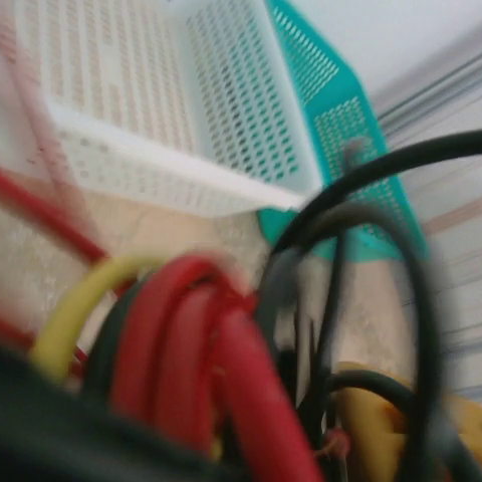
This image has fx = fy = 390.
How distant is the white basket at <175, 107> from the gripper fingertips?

roughly 35.8 cm

